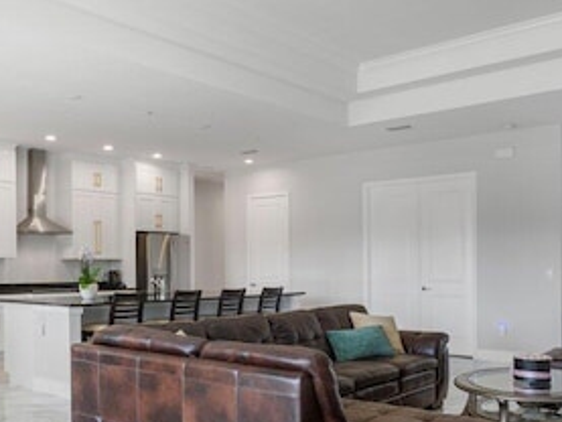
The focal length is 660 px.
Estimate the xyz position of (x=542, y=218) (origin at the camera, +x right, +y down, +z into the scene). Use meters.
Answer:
(2.85, 0.12, 7.75)

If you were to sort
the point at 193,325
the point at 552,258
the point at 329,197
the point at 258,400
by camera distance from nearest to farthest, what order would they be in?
the point at 258,400 → the point at 193,325 → the point at 552,258 → the point at 329,197

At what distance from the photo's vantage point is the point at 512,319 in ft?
25.8

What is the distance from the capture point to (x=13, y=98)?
5953mm

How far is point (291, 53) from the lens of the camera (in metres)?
6.23

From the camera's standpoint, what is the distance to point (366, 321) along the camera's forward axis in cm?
533

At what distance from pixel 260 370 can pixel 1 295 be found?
5.88 meters

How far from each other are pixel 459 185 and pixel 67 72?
5056 mm

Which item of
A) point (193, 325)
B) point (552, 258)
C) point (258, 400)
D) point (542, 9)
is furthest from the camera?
point (552, 258)

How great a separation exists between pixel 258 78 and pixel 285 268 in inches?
165

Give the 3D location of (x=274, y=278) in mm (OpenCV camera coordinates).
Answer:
(-118, 1043, 9909)

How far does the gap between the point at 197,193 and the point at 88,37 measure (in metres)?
7.63

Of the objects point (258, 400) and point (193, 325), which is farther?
point (193, 325)

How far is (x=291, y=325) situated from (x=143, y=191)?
5.16m

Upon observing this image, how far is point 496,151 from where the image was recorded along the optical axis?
8.14 m

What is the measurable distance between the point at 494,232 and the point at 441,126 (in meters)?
1.43

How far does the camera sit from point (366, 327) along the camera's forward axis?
5111 mm

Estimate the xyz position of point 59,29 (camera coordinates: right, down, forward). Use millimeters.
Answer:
(-1486, -1203, 4374)

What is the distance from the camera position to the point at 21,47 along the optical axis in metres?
4.57

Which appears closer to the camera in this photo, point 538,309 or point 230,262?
point 538,309

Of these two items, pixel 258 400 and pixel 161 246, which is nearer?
pixel 258 400

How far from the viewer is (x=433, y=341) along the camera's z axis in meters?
5.25

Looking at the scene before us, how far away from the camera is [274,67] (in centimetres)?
617
